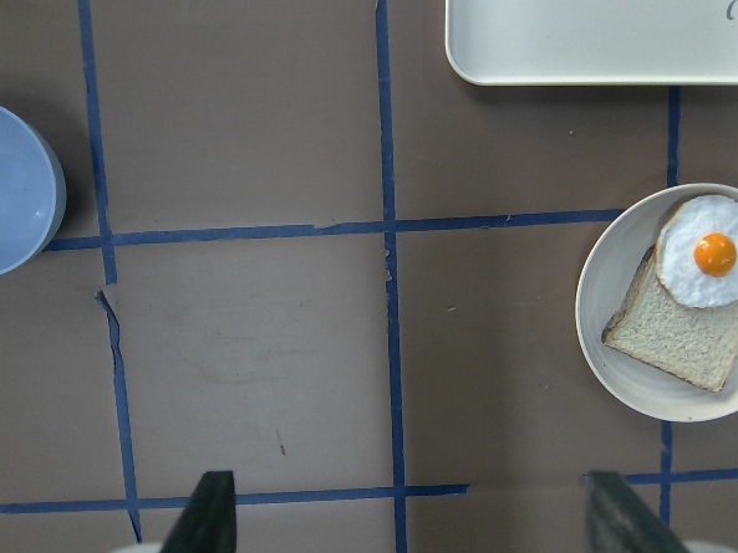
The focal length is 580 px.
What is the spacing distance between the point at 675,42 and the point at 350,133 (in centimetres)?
26.8

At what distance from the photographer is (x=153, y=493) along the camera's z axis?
1.769 feet

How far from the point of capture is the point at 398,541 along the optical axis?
55.0 centimetres

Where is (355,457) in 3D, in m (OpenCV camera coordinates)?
(-0.013, 0.167, 0.535)

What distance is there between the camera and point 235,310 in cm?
50.4

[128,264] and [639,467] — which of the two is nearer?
[128,264]

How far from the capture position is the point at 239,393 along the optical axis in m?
0.520

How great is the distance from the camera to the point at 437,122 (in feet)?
1.551

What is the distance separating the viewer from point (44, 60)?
0.459m

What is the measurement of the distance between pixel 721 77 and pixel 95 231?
528 millimetres

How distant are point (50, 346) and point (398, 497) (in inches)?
13.43

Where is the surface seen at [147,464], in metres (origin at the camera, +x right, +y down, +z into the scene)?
(-0.203, 0.172, 0.533)

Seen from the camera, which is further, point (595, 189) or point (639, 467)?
point (639, 467)

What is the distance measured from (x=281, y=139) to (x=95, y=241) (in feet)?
0.591

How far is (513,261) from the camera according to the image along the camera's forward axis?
0.499m

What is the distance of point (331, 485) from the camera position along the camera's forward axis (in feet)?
1.772

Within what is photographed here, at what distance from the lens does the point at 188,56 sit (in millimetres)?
459

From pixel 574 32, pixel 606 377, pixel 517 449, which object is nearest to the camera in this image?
pixel 574 32

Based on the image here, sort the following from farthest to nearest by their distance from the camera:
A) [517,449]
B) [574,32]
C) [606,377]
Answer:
[517,449] > [606,377] > [574,32]

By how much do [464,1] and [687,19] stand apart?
0.177 metres

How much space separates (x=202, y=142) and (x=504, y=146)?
0.811 feet

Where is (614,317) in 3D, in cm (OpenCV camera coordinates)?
(21.0, 3.5, 50.0)

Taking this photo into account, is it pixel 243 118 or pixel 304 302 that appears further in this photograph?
pixel 304 302
